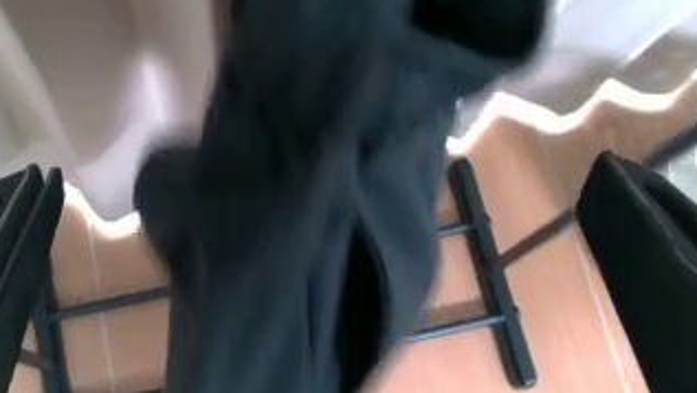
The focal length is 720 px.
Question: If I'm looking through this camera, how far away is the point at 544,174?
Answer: 142 centimeters

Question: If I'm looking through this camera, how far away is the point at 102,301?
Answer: 123 centimeters

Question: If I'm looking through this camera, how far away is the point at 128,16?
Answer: 81 centimeters

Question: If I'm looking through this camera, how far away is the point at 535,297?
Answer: 133 centimeters

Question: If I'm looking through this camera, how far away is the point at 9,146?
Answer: 102 centimeters

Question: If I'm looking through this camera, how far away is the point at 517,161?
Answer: 143 centimeters

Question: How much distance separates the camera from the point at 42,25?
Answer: 72 centimeters

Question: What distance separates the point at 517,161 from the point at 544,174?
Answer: 5 centimeters

